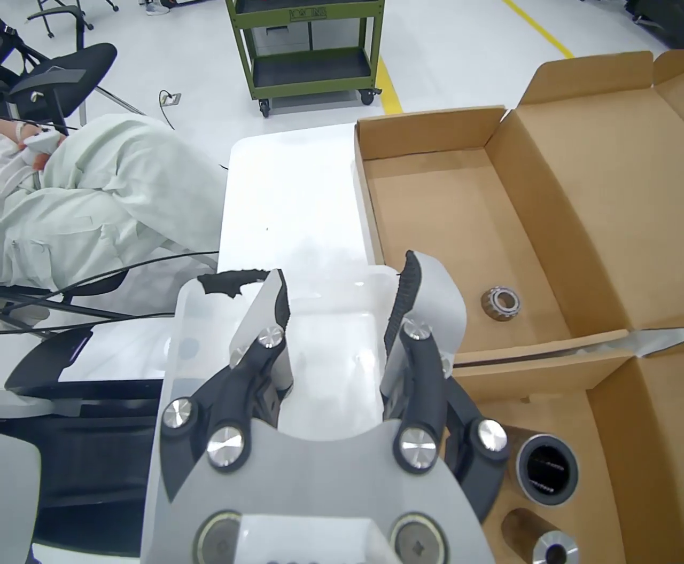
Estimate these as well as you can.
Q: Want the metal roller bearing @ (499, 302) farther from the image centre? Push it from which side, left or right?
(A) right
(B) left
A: (B) left
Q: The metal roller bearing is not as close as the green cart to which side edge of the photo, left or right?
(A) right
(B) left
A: (B) left
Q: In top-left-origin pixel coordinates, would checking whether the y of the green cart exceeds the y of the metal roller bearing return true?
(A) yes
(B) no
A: (B) no
